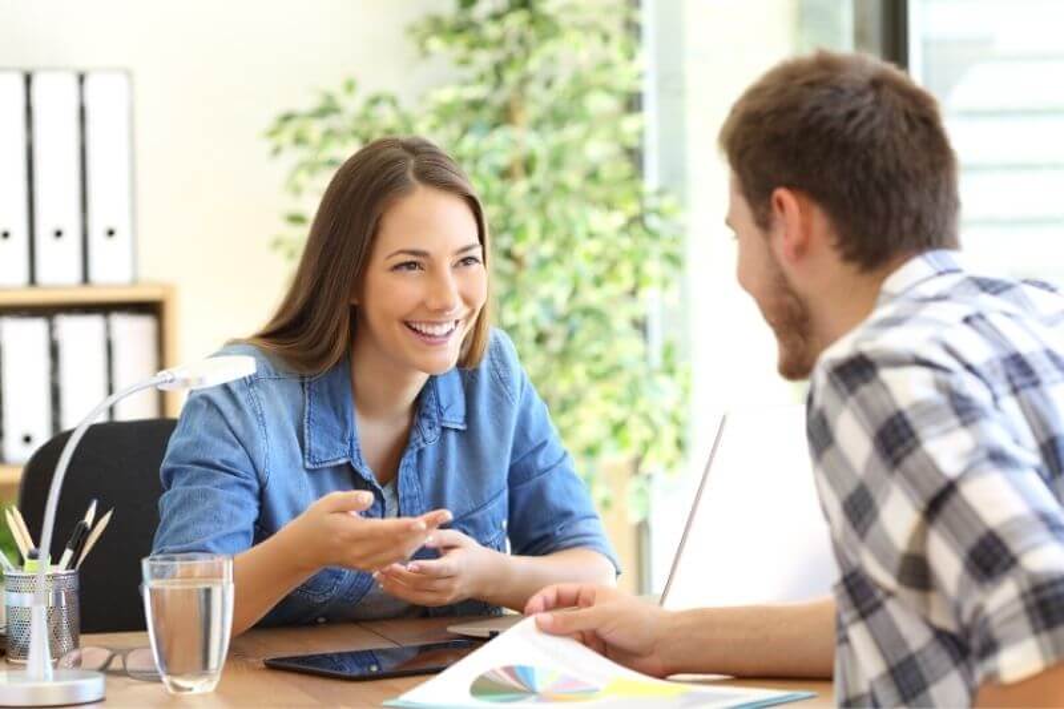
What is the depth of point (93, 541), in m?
2.22
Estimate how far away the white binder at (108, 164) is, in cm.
353.4
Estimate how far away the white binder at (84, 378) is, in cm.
351.9
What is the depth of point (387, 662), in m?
2.19
